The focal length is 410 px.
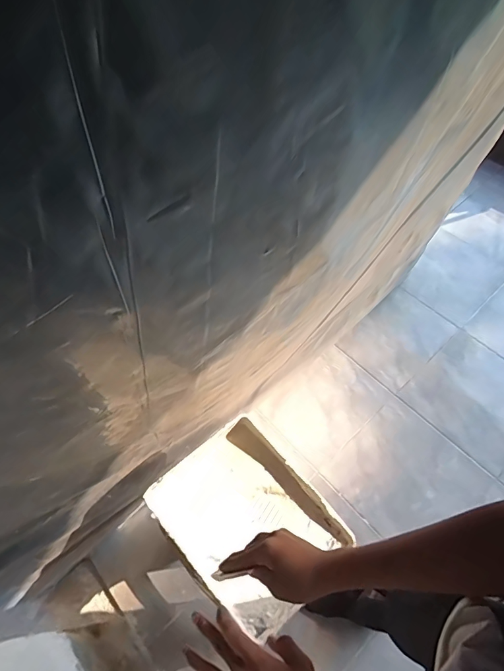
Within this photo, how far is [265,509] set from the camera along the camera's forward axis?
87.8cm

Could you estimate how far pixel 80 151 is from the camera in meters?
0.282

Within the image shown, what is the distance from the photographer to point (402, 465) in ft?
4.378

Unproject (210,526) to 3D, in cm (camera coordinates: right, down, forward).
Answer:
(-8.5, 39.3, 84.6)

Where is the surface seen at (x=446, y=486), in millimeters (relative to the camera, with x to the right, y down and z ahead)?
(611, 472, 1290)

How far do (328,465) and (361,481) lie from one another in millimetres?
112

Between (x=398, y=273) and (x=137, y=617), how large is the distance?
52.73 inches

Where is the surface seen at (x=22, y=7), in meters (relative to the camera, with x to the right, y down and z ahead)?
(-0.121, -0.173, 0.217)

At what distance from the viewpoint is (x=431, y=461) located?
4.385ft

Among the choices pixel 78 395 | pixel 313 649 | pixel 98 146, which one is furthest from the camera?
pixel 313 649

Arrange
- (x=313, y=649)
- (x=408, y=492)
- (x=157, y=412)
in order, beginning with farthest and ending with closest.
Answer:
1. (x=408, y=492)
2. (x=313, y=649)
3. (x=157, y=412)

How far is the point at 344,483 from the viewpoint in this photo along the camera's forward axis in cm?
131.5

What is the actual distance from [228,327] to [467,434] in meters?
1.107

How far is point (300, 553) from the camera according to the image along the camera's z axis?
1.683 ft

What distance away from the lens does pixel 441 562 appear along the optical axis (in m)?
0.429

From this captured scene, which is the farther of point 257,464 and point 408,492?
point 408,492

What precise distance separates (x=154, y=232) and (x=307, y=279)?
0.406 metres

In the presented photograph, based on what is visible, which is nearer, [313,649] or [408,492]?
[313,649]

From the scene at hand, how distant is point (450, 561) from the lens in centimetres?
42.5

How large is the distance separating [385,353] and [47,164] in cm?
142.5

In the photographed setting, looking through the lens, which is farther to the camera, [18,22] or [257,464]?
[257,464]

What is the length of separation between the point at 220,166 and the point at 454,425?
4.337 ft

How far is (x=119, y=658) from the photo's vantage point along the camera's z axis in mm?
955
